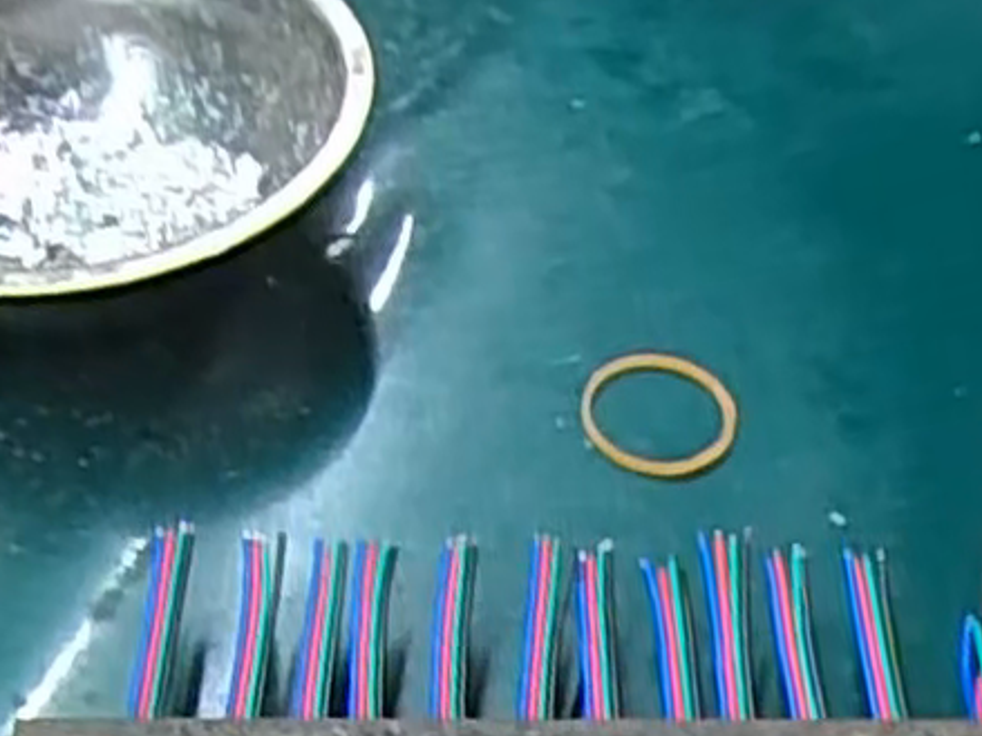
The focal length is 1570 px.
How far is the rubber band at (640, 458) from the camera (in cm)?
32.0
